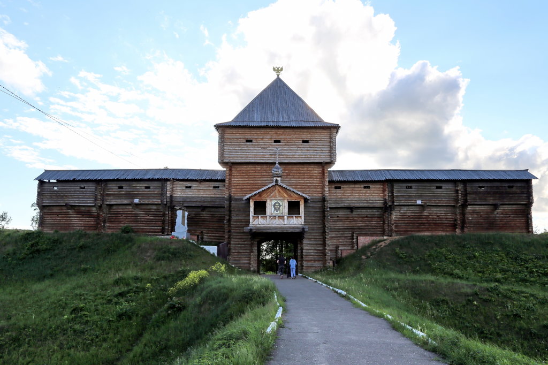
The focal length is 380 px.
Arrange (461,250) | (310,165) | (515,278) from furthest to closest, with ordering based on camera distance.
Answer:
1. (310,165)
2. (461,250)
3. (515,278)

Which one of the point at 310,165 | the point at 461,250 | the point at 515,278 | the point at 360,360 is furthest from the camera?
the point at 310,165

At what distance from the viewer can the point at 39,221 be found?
103ft

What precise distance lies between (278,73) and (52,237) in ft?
71.0

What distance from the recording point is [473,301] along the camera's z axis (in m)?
16.8

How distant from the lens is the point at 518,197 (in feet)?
98.6

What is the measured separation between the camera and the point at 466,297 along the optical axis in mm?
17141

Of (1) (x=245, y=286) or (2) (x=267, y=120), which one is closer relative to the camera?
(1) (x=245, y=286)

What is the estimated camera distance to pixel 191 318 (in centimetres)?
1459

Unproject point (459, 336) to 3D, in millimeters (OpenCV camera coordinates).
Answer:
(4193, 3469, 8477)

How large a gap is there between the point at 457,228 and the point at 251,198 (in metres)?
16.6

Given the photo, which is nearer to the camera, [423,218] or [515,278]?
[515,278]

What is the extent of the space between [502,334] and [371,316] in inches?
300

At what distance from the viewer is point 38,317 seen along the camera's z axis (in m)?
16.4

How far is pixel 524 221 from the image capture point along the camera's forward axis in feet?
98.4

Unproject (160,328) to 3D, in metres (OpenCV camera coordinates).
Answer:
(-4.65, 5.96, 15.38)

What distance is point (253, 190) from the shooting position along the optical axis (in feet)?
92.2

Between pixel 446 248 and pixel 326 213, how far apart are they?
325 inches

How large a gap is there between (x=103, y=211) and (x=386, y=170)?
23.5m

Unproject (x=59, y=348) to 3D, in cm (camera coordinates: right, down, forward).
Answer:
(-835, 644, 1461)

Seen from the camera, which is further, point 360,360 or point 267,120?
point 267,120

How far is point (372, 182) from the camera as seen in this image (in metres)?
30.2

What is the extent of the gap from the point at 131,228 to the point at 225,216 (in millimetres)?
7557
